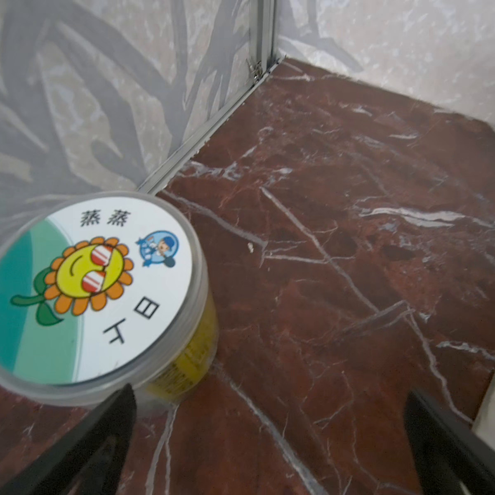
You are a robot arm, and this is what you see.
The sunflower label at x=85, y=292 is positioned to the gripper's left.
The sunflower label at x=85, y=292 sits 10.4cm from the camera.
Seen from the wrist camera, the sunflower label at x=85, y=292 sits off the gripper axis vertically, at 2.7cm up.
